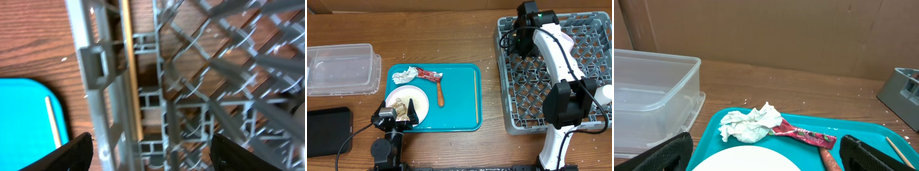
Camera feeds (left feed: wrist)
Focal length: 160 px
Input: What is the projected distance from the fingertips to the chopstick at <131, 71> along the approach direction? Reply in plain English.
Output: Along the gripper's pointing direction, the chopstick at <131, 71> lies ahead of the fingertips by 10 centimeters.
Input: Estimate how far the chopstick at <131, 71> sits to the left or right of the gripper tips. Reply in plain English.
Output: Measured left/right from the fingertips, the chopstick at <131, 71> sits 2 centimeters to the left.
